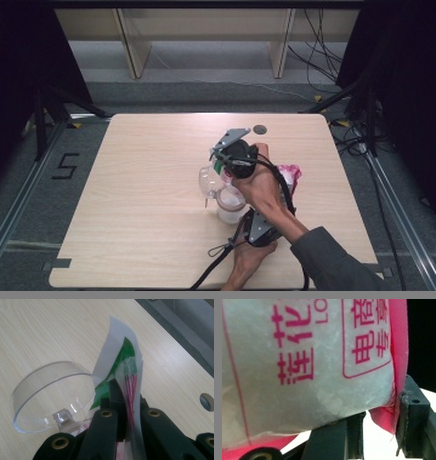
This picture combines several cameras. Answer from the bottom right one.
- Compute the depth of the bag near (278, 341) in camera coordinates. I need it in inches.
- 2.3 inches
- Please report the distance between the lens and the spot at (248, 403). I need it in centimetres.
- 6.3 centimetres
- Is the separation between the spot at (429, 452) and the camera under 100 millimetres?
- yes
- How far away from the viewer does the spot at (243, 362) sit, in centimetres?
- 5.7 centimetres
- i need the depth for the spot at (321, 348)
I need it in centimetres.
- 6.2 centimetres
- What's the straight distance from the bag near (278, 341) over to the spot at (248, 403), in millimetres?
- 21 millimetres
